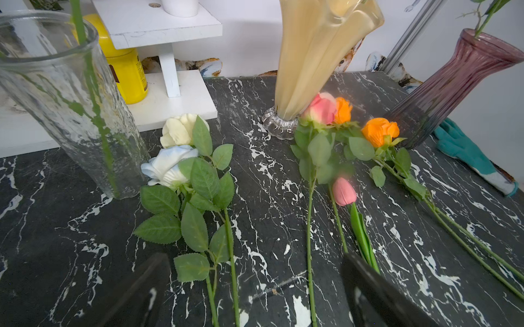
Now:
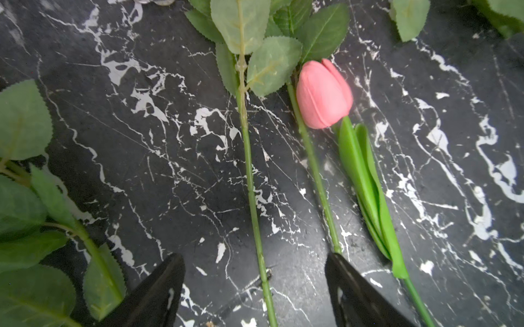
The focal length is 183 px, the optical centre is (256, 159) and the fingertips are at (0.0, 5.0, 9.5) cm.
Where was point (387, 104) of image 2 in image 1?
[371, 209]
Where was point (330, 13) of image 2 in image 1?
[346, 165]
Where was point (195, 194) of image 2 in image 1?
[279, 215]
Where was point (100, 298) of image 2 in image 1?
[218, 250]
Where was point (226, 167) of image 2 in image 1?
[295, 208]
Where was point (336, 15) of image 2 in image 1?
[348, 167]
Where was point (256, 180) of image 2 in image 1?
[310, 220]
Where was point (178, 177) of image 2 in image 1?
[272, 204]
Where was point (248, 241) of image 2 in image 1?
[302, 248]
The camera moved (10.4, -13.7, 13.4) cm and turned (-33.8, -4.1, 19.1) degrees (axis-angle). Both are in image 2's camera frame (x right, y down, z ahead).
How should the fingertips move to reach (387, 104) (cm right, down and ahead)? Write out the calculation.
Same point in image 1: (371, 209)
Lens distortion: small, but non-square pixels can throw off triangulation
Depth ≈ 15.6 cm
Right of the camera ≈ 11.2 cm
Down from the camera ≈ -4.4 cm
Offset = (right, down, depth) - fingertips = (11.2, -4.4, 15.6) - (0.0, 5.0, 9.5) = (11.2, -9.4, 6.1) cm
Would the fingertips close on that exact spot? no
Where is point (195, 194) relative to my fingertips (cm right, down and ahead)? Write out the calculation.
Same point in image 1: (279, 215)
Lens distortion: small
Without the rotation = (279, 215) rotated by (33.8, 4.1, -19.1) degrees = (292, 92)
Parallax in y = 92 - 194 = -102 px
Pixels from centre = 92 - 159 = -67 px
Depth = (focal length × move down - pixels from centre × move ahead) / parallax = (183 × (-13.7) - (-67) × 13.4) / (-102) = (-2507.1 - (-897.8)) / (-102) = -1609.3 / (-102) = 15.8 cm
Right of the camera ≈ -5.3 cm
Down from the camera ≈ 2.8 cm
Offset = (right, down, depth) - fingertips = (-5.3, 2.8, 15.8) - (0.0, 5.0, 9.5) = (-5.3, -2.2, 6.3) cm
Would the fingertips close on that exact spot? no
